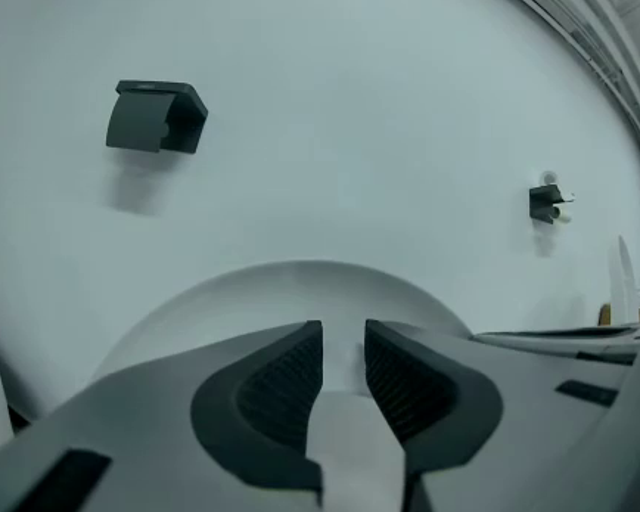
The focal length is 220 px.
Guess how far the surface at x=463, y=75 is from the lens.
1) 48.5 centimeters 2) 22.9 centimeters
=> 1) 48.5 centimeters
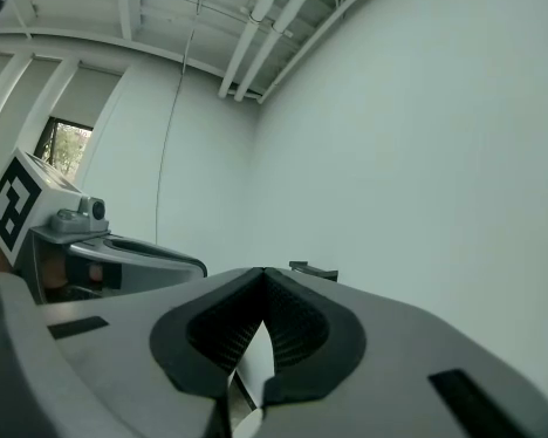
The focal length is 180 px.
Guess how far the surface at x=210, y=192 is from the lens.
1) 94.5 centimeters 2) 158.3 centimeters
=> 2) 158.3 centimeters
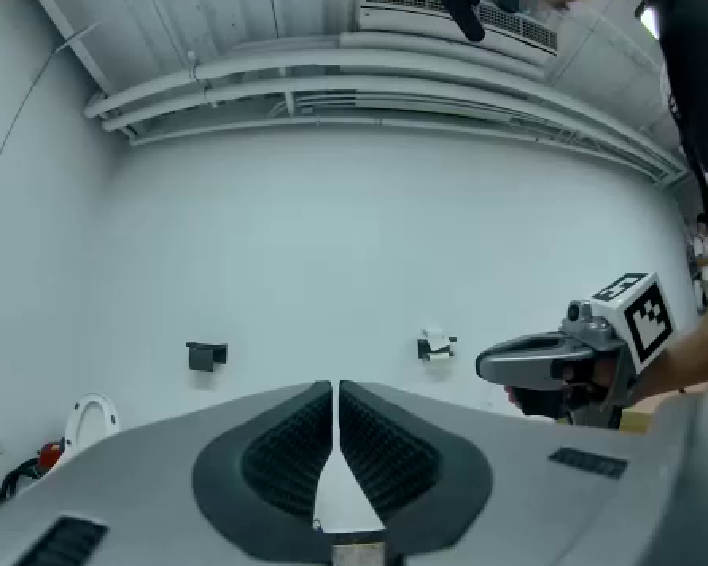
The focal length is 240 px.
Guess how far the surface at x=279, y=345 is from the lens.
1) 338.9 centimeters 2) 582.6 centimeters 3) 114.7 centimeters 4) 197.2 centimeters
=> 3) 114.7 centimeters
